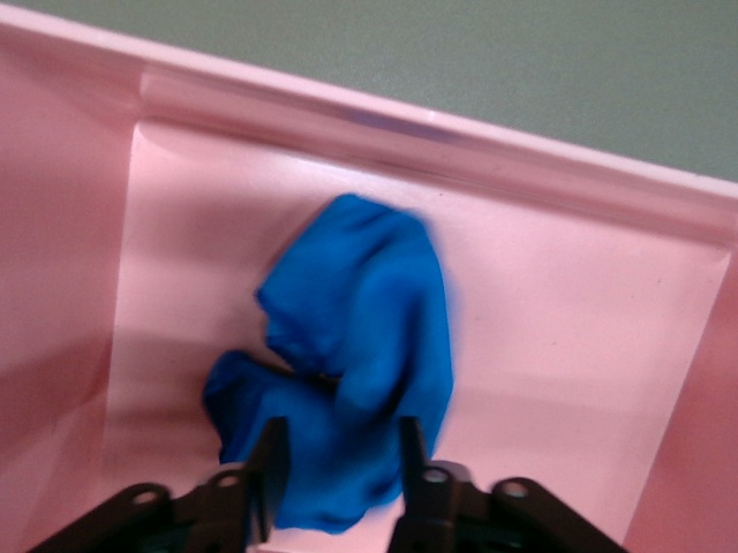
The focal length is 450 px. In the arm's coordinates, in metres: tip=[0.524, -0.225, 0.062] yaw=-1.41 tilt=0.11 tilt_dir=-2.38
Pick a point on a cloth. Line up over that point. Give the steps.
Cloth: at (340, 432)
Going straight down, the gripper lands at: (342, 440)
Offset right in the image ≈ -0.001 m
Offset up in the image ≈ 0.003 m
Image right, in the arm's axes = (cos(yaw), sin(yaw)) = (cos(-1.41), sin(-1.41)) = (0.160, -0.987)
Image up, in the arm's axes = (-sin(yaw), cos(yaw)) = (0.987, 0.160)
Move = offset right × image right + offset up × image up = -0.001 × (0.160, -0.987) + 0.003 × (0.987, 0.160) = (0.003, 0.001) m
Goal = tip + move = (0.524, -0.225) + (0.003, 0.001) = (0.527, -0.224) m
Distance to move = √(0.003² + 0.001²) = 0.003 m
Lined up already (within 0.02 m)? 0.003 < 0.02, so yes
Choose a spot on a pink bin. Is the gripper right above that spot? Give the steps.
Pink bin: at (554, 334)
Going straight down, the gripper lands at: (342, 440)
Offset right in the image ≈ 0.105 m
Offset up in the image ≈ 0.017 m
Image right, in the arm's axes = (cos(yaw), sin(yaw)) = (cos(-1.41), sin(-1.41)) = (0.160, -0.987)
Image up, in the arm's axes = (-sin(yaw), cos(yaw)) = (0.987, 0.160)
Move = offset right × image right + offset up × image up = 0.105 × (0.160, -0.987) + 0.017 × (0.987, 0.160) = (0.034, -0.101) m
Goal = tip + move = (0.524, -0.225) + (0.034, -0.101) = (0.558, -0.326) m
Distance to move = √(0.034² + (-0.101)²) = 0.107 m
Lined up (within 0.02 m)? 0.107 ≥ 0.02, so no
